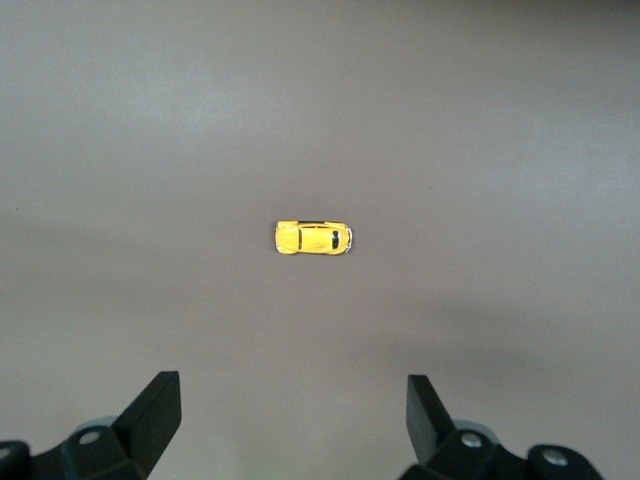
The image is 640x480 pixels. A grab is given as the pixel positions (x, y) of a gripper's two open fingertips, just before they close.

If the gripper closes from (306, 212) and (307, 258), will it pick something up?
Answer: Yes

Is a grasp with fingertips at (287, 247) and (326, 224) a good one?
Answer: No

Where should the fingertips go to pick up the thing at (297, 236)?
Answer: [[314, 214], [314, 257]]

